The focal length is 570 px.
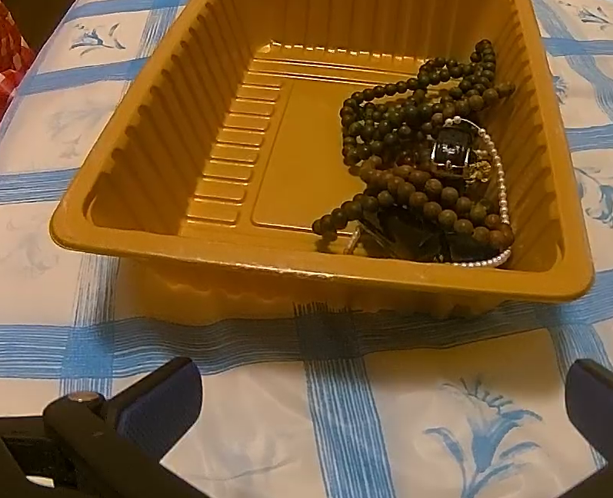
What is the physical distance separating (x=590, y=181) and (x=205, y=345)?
0.229m

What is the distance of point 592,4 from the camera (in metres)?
0.453

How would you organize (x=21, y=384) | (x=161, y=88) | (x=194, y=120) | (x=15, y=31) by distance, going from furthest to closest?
(x=15, y=31) > (x=194, y=120) > (x=161, y=88) > (x=21, y=384)

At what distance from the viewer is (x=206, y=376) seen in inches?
9.25

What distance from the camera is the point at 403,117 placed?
0.945ft

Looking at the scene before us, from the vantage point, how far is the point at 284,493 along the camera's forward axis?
20.2 centimetres

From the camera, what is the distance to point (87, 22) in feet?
1.467

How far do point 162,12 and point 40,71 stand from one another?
117mm

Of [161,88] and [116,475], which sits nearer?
[116,475]

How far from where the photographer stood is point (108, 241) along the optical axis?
0.207m

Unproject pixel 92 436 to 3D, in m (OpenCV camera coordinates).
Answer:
(-0.034, 0.029, 0.083)

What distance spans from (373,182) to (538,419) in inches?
5.02

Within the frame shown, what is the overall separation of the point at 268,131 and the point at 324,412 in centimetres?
17.9

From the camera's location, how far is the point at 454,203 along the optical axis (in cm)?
24.6

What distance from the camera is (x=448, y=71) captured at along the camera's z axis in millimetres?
340

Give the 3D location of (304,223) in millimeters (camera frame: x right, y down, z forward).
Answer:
(-1, -13, 290)

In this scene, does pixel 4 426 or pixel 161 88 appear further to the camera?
pixel 161 88
